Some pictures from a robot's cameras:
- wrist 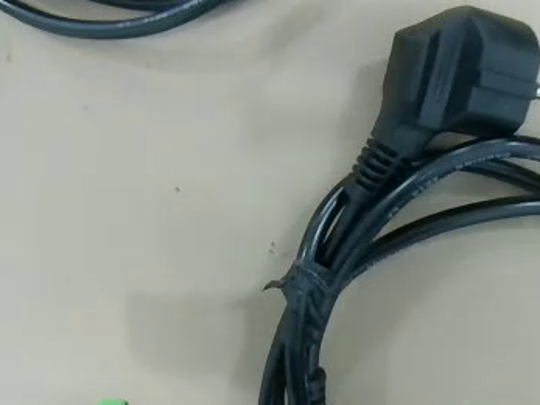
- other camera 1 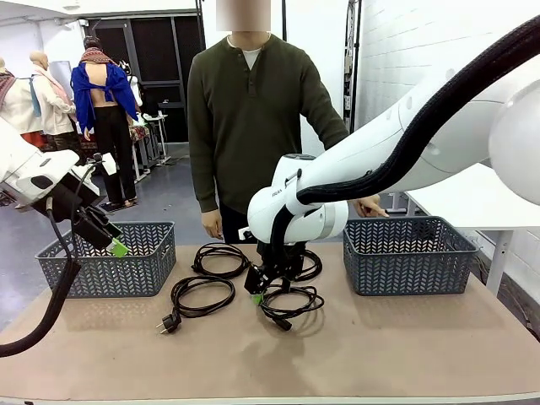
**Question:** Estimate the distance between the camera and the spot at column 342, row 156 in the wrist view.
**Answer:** 18.4 cm

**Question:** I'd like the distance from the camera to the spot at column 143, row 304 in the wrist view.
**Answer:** 20.4 cm

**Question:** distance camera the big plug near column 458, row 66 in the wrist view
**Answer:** 14.3 cm

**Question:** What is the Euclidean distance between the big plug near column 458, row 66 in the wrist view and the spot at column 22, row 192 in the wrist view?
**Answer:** 16.3 cm

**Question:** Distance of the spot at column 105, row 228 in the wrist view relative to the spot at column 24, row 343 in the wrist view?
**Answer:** 6.6 cm

